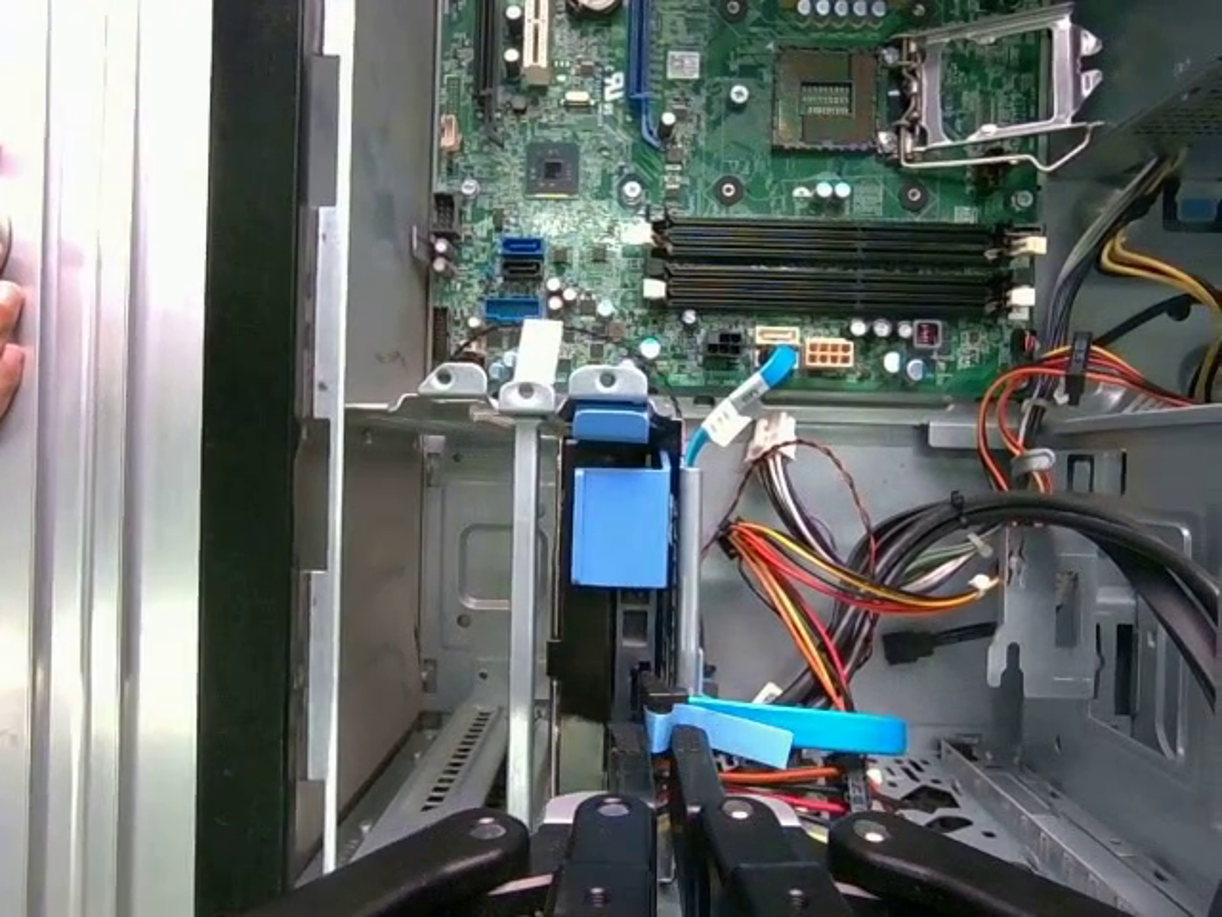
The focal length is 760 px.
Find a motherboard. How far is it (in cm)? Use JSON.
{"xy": [673, 180], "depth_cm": 30.5}
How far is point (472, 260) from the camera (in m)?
0.307
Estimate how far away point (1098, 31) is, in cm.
27.8
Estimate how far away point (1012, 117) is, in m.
0.302
